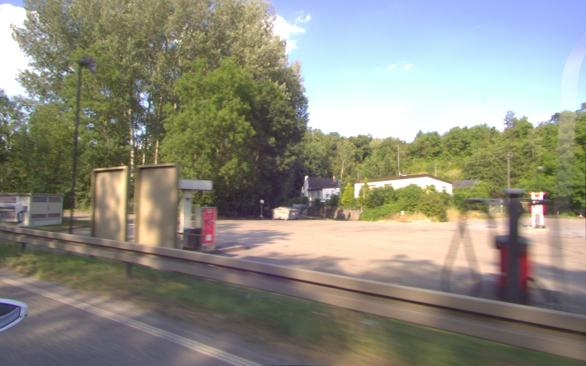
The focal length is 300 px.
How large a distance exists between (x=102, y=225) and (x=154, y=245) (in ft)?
5.96

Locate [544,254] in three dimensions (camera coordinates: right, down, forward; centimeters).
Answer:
(1041, 261, 1242)

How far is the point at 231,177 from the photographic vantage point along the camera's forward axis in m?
28.9

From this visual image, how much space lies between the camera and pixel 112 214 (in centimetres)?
698

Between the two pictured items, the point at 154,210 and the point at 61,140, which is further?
the point at 61,140

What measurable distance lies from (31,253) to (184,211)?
4.11 metres

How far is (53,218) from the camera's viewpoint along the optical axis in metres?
18.2

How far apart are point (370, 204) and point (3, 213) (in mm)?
41428

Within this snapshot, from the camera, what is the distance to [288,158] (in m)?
34.7

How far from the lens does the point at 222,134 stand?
97.8 feet

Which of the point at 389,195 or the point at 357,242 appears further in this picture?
the point at 389,195

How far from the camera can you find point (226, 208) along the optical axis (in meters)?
31.1

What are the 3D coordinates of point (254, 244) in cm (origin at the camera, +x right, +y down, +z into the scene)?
(-169, 233, 1304)

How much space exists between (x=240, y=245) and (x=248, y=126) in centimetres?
1754

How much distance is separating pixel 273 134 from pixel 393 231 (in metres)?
19.7

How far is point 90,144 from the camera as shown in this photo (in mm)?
27975

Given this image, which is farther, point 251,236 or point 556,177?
point 556,177

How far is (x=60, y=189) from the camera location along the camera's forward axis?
19.6 metres

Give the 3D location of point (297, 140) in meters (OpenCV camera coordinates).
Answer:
(0.49, -5.57, 36.17)

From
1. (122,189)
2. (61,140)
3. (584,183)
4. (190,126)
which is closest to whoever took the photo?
(122,189)

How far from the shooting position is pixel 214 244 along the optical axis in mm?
12311

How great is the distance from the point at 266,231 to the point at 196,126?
40.9ft

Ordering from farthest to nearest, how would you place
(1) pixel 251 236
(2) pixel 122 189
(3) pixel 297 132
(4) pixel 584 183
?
(4) pixel 584 183 → (3) pixel 297 132 → (1) pixel 251 236 → (2) pixel 122 189
